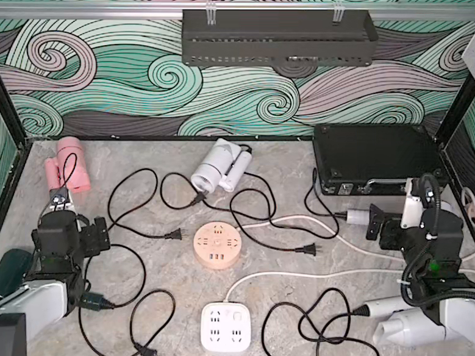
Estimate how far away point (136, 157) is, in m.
1.203
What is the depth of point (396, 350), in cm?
86.3
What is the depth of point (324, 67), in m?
1.112
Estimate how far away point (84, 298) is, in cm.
89.2
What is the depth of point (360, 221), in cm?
102.9
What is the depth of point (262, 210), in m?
1.089
